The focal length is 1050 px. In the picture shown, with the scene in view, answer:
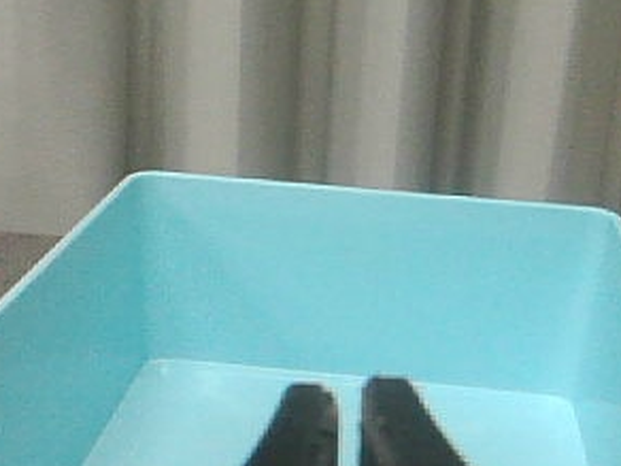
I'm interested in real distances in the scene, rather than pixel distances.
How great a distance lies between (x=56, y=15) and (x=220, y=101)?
11.2 cm

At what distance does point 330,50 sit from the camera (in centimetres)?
68.5

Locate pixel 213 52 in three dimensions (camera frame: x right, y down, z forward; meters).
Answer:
(-0.061, -0.114, 0.662)

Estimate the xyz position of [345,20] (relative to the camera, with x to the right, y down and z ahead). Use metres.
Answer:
(0.023, -0.137, 0.671)

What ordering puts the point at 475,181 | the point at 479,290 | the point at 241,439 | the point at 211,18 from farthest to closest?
1. the point at 475,181
2. the point at 211,18
3. the point at 479,290
4. the point at 241,439

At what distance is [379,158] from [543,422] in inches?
9.41

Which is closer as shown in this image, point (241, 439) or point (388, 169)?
point (241, 439)

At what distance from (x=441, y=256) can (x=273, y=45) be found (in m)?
0.23

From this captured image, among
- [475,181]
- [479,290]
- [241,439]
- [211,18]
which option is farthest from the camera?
[475,181]

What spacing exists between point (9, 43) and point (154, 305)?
229 mm

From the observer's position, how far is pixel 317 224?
0.51 meters

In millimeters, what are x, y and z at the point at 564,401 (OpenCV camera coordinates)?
(126, 83, 519)

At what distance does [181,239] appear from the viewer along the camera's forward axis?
1.703ft

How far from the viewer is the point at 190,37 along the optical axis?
668mm

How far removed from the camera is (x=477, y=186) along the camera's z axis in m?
0.70

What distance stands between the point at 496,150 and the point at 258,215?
0.771 ft

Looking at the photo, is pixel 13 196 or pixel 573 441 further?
pixel 13 196

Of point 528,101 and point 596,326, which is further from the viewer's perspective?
point 528,101

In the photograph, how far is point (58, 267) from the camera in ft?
1.35

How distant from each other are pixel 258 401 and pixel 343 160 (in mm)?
237

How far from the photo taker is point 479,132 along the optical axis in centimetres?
69.4

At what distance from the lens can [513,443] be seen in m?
0.48

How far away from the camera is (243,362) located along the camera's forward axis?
0.54 metres
